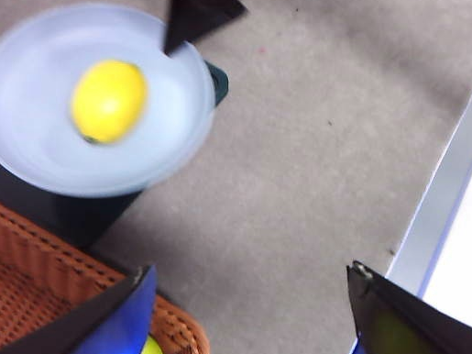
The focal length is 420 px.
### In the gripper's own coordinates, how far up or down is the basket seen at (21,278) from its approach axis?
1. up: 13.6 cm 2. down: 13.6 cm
2

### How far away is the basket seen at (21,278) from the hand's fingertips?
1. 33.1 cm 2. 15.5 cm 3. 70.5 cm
1

